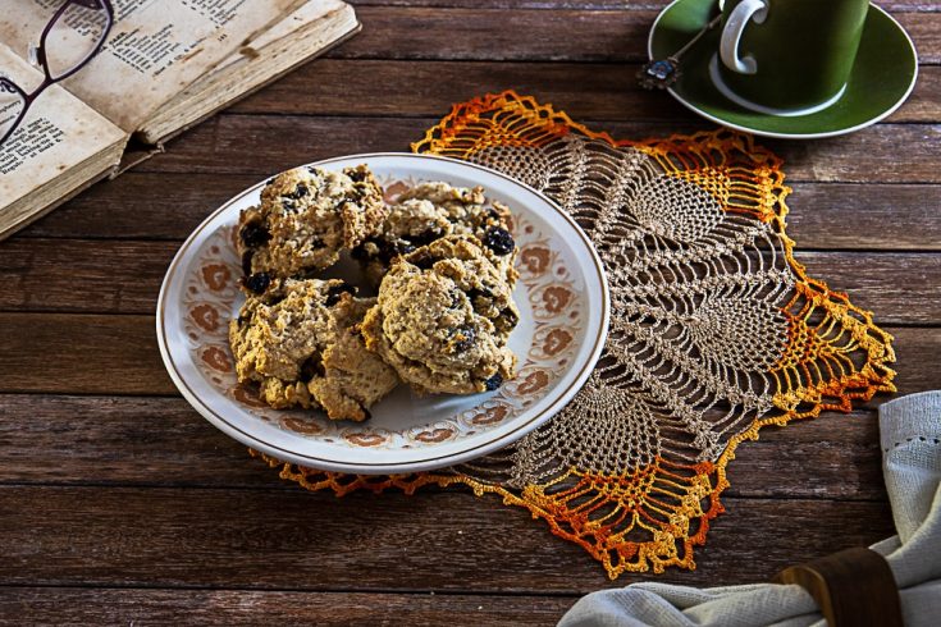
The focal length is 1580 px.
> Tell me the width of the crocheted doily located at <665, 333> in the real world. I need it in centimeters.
30
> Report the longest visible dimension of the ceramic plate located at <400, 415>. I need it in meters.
0.20
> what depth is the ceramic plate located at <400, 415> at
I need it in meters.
0.69
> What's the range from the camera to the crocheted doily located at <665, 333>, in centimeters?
74
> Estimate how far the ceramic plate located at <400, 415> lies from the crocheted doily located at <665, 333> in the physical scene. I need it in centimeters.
14
